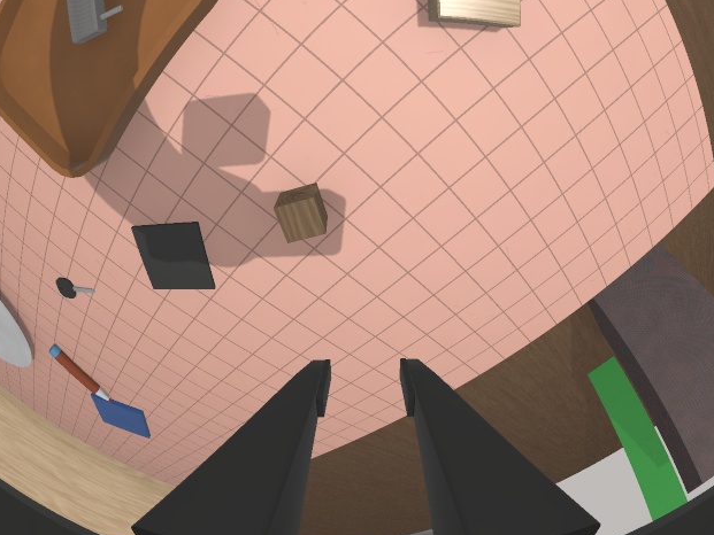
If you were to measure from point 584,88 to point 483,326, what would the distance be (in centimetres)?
24.4

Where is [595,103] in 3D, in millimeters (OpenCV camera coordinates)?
(186, -129, 202)

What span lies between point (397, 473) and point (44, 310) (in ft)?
8.351

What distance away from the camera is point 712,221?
3.428 feet

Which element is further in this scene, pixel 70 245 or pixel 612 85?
pixel 70 245

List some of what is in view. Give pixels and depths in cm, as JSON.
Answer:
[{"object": "tray", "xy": [84, 74], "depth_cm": 17.2}, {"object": "block", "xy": [301, 212], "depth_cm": 22.4}, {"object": "tile", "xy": [174, 255], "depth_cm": 26.9}, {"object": "key", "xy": [69, 288], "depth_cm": 28.7}, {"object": "charger", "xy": [87, 16], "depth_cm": 13.6}, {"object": "marker", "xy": [77, 372], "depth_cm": 36.3}]

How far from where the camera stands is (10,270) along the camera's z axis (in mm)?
272

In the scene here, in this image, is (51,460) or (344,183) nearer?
(344,183)

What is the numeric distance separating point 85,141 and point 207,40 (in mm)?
132

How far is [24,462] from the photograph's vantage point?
0.401 meters

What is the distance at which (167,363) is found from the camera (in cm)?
35.9

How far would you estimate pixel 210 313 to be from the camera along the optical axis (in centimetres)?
31.3

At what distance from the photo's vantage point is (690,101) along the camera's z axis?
186mm

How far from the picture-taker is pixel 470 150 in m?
0.230

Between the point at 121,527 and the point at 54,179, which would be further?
the point at 121,527

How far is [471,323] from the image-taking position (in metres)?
0.329

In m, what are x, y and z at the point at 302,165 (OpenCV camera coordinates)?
(-0.038, -0.072, 0.234)

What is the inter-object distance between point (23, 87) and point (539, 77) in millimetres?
416
